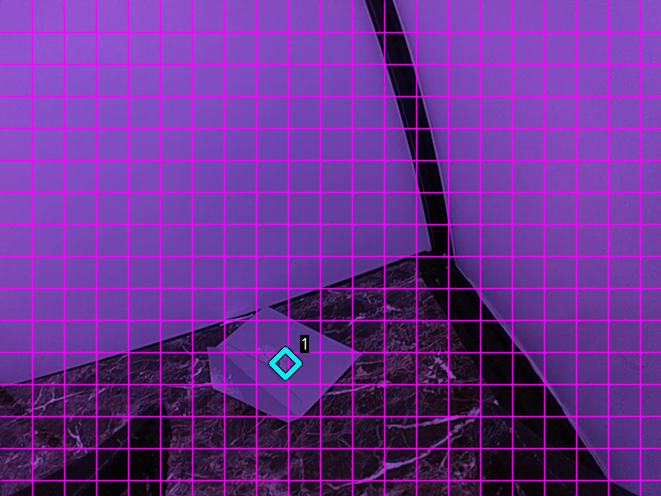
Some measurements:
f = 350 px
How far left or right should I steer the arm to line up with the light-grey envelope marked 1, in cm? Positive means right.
-4.9

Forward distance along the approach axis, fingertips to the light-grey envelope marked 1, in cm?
28.3

